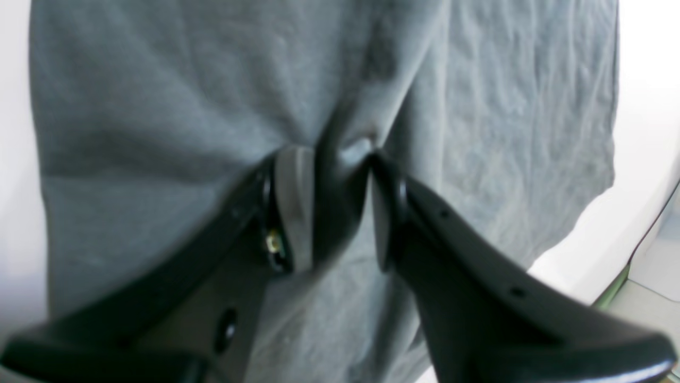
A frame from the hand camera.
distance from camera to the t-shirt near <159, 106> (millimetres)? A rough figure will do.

84 millimetres

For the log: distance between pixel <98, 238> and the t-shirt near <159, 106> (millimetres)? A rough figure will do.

47 millimetres

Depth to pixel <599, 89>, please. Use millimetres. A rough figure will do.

212 millimetres

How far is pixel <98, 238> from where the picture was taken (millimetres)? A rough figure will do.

91 millimetres

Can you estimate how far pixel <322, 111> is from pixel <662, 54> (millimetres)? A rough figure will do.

327 millimetres

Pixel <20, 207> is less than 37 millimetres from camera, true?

nope

